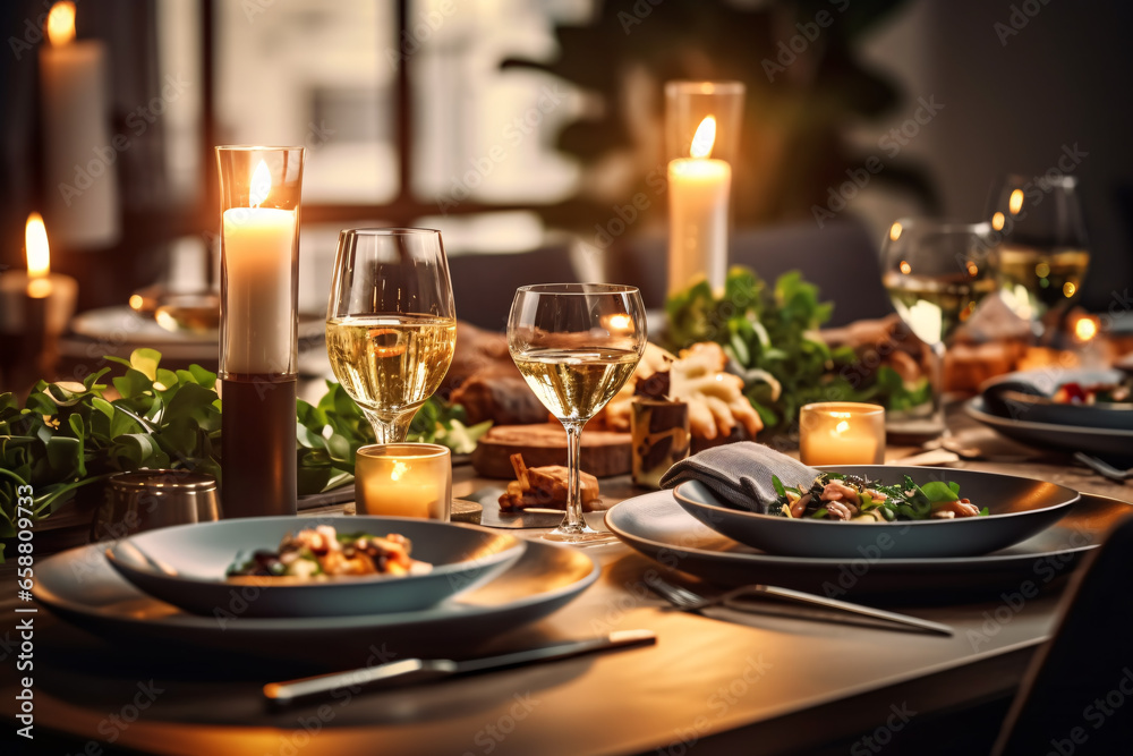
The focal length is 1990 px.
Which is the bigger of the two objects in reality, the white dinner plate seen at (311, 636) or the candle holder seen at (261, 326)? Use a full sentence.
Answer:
Comparing the white dinner plate seen at (311, 636) with the candle holder seen at (261, 326) by longest dimension, the larger is the white dinner plate.
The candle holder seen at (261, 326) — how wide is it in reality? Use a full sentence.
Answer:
To fit around the candle holder seen at (261, 326), the fingers should spread 0.044 m.
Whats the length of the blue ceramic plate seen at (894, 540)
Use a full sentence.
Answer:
The object referred to as the blue ceramic plate seen at (894, 540) is roughly 0.213 m long.
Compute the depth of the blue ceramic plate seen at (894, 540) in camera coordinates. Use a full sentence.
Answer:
Looking through the camera, the blue ceramic plate seen at (894, 540) is about 1.092 m away.
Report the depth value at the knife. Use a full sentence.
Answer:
Seen from the camera, the knife lies at a depth of 0.935 m.
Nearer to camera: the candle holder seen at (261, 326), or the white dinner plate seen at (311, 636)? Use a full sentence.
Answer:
When the candle holder seen at (261, 326) and the white dinner plate seen at (311, 636) are compared by distance to the camera, the closer is the white dinner plate.
